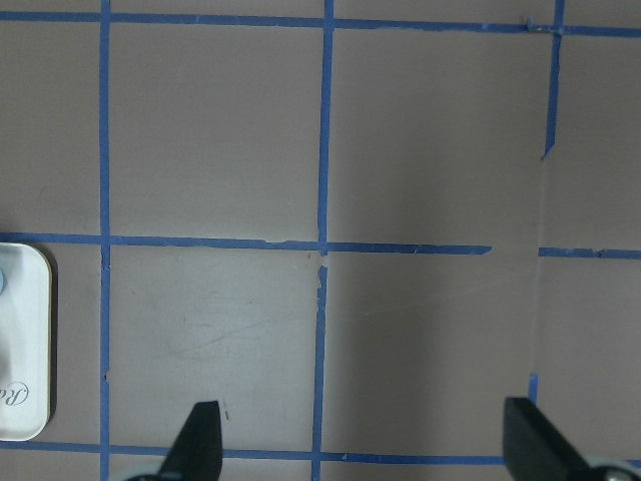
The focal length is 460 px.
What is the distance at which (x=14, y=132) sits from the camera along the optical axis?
1.659 ft

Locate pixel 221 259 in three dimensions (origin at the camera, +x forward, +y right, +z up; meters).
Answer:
(0.513, -0.112, -0.018)

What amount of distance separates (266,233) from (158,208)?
0.400 ft

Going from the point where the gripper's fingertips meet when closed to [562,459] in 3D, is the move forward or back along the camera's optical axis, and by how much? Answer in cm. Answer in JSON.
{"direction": "back", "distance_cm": 5.0}

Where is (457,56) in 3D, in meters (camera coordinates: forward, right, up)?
(0.496, 0.143, 0.198)

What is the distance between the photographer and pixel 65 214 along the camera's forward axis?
0.511 metres

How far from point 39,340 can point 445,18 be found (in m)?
0.566

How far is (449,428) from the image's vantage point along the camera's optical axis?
523 millimetres

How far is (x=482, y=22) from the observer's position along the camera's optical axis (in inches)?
19.41

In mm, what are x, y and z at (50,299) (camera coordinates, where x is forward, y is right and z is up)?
(512, -301, -63)

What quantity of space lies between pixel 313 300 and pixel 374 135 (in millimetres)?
191

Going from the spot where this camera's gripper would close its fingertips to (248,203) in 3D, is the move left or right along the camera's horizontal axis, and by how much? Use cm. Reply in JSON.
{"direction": "left", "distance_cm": 9.4}

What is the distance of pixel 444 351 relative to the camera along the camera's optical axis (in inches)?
20.35

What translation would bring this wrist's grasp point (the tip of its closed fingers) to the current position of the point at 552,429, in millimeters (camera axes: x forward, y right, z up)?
(-37, 48, 8)

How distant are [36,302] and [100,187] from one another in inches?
5.76

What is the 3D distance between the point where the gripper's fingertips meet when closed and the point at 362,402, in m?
0.383

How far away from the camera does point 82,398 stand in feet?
1.723

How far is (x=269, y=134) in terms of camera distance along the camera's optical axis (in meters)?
0.503

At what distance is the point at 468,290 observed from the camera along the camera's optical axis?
0.512 metres

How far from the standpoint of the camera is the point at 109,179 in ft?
1.669

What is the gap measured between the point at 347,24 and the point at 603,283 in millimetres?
396

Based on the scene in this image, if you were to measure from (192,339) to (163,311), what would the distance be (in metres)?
0.045
